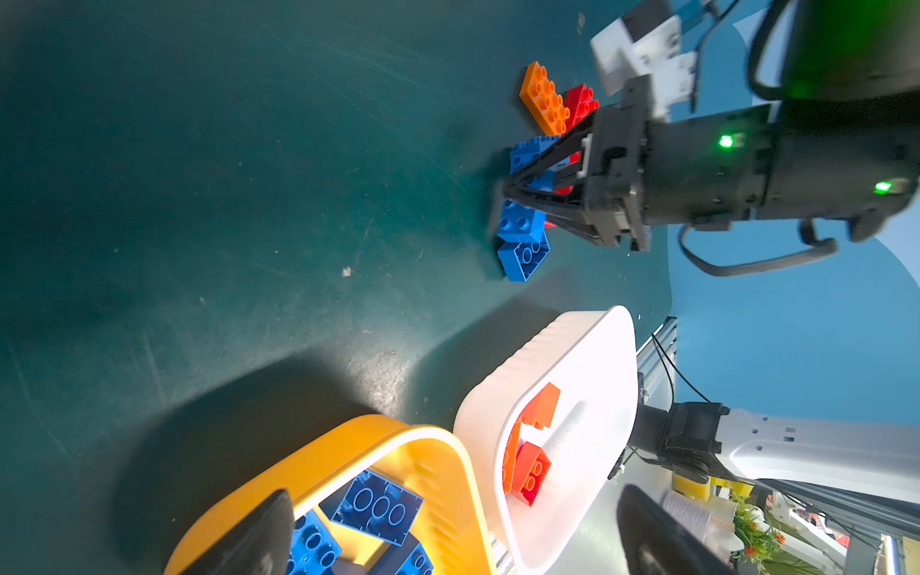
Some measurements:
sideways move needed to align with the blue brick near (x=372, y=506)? 2.0 inches to the left
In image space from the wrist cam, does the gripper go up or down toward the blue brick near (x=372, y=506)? Down
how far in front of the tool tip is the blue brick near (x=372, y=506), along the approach Around 2.8 inches
